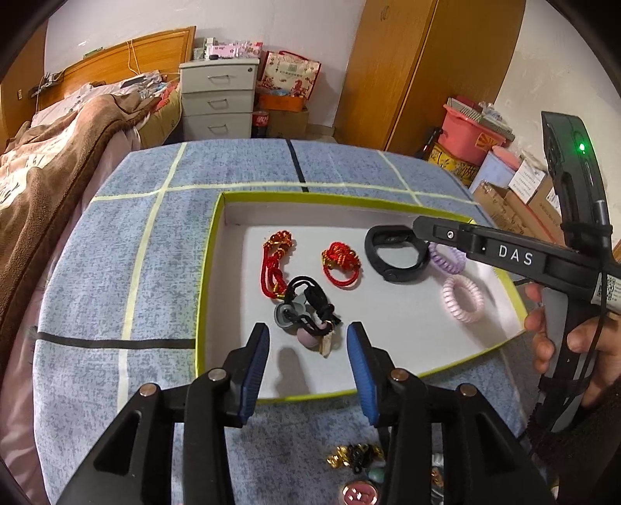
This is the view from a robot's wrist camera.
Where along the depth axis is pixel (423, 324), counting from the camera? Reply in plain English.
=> The range from the camera to pixel (423, 324) is 0.169 m.
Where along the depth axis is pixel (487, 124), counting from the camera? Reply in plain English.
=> The range from the camera to pixel (487, 124) is 0.649 m.
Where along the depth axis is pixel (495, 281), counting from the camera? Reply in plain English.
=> The range from the camera to pixel (495, 281) is 0.203 m.
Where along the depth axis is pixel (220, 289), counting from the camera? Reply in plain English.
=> The range from the camera to pixel (220, 289) is 0.155 m.
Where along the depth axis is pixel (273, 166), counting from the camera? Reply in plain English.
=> The range from the camera to pixel (273, 166) is 0.271 m.
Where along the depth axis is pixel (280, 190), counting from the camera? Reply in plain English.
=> The range from the camera to pixel (280, 190) is 0.243 m.
